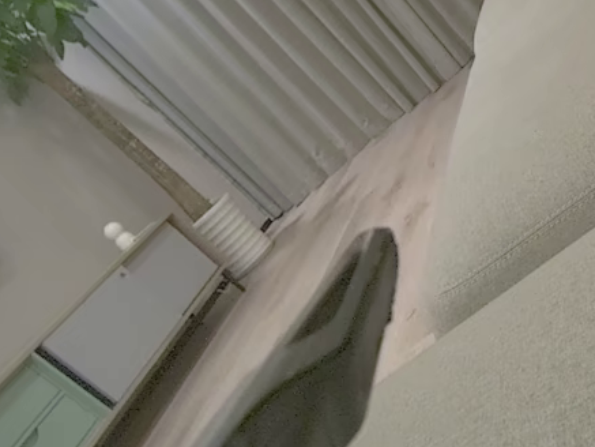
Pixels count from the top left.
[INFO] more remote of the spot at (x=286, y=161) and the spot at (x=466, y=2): the spot at (x=286, y=161)
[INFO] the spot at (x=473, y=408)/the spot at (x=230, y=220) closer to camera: the spot at (x=473, y=408)
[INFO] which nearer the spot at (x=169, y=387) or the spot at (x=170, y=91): the spot at (x=169, y=387)
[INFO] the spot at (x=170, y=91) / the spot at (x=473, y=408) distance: 4.03 m
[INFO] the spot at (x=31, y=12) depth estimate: 3.39 m
